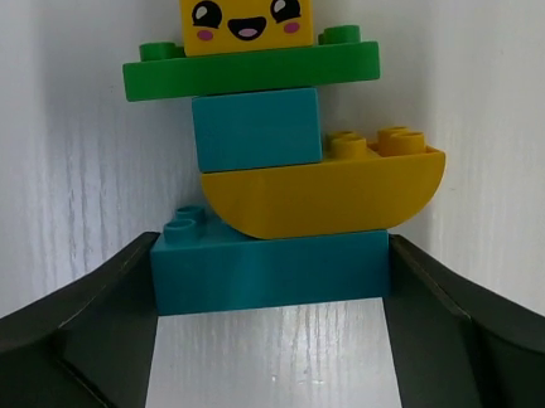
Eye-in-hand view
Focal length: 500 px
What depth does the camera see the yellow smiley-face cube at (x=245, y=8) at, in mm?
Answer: about 117 millimetres
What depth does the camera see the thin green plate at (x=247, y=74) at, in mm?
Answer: about 119 millimetres
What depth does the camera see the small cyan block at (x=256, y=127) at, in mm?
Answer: about 122 millimetres
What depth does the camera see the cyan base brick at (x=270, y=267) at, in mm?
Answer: about 128 millimetres
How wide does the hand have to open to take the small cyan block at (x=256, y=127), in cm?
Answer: about 1.8 centimetres
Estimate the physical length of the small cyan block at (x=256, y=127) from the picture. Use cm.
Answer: about 3.1 centimetres
